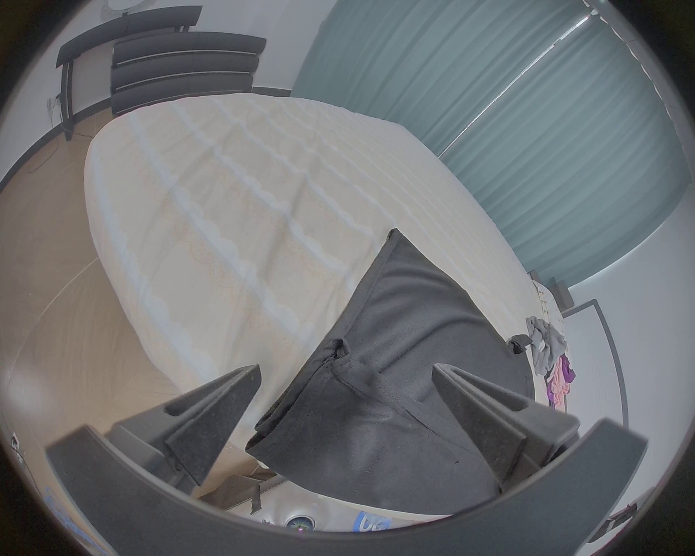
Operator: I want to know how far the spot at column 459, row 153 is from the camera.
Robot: Looks like 113.3 centimetres.
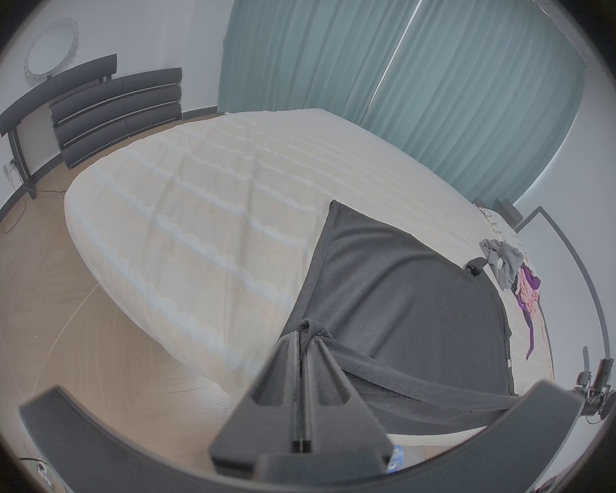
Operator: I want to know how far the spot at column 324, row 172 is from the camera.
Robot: Looks like 40.4 centimetres.
